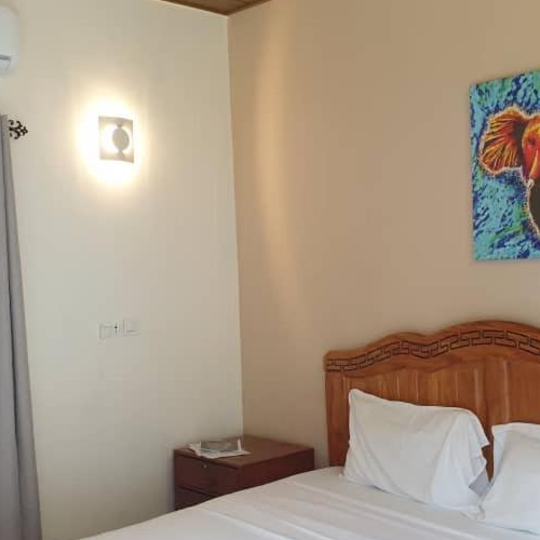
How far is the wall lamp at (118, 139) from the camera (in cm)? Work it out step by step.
Opposite edges: (116, 116), (116, 162)
Physical span ≈ 20.2 cm
Span in pixels = 162 - 116 = 46 px
Focal length ≈ 810 px
Depth = focal length · physical span / span in pixels = 810 · 20.2 / 46 = 355.7 cm
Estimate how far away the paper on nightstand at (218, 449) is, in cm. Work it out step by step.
Opposite edges: (187, 448), (242, 442)
Physical span ≈ 24.9 cm
Span in pixels = √((242 - 187)² + (448 - 442)²) = 55 px
Depth = focal length · physical span / span in pixels = 810 · 24.9 / 55 = 366.7 cm
